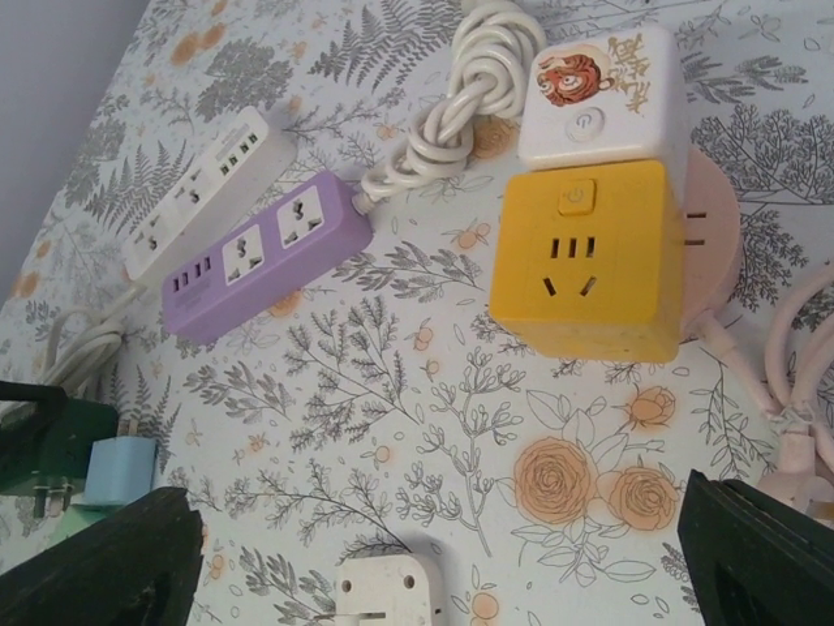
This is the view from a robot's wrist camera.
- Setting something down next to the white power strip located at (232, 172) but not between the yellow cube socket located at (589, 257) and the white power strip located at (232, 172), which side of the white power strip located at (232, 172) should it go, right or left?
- Left
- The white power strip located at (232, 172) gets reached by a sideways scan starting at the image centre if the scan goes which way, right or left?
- Left
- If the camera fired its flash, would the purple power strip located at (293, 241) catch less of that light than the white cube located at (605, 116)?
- Yes
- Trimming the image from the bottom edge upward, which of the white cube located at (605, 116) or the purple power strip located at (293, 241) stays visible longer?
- The white cube
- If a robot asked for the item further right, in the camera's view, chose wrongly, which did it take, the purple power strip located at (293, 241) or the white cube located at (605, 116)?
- The purple power strip
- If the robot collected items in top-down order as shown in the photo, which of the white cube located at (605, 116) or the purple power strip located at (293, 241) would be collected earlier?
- The white cube
